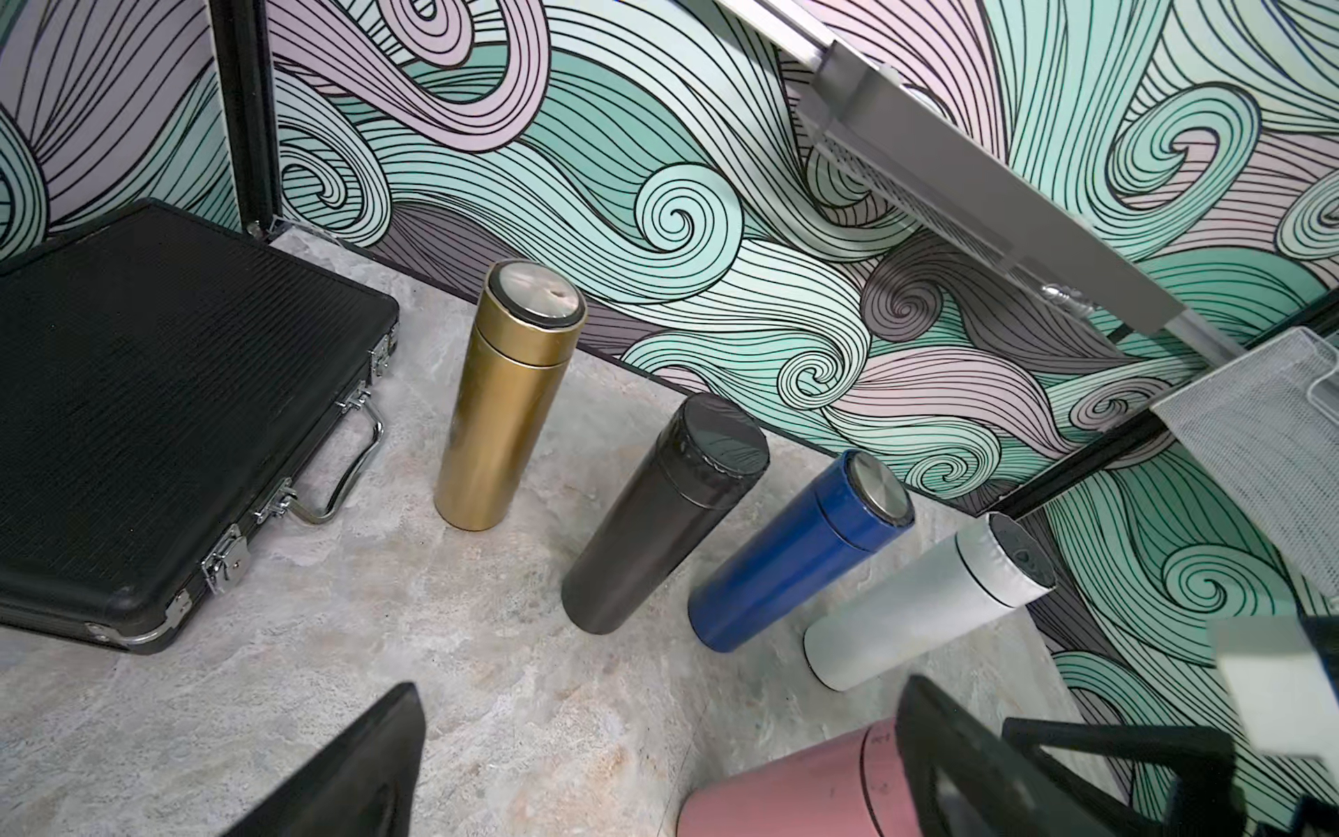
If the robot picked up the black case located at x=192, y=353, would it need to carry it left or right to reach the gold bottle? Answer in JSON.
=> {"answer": "right"}
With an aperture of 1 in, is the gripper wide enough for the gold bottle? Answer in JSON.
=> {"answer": false}
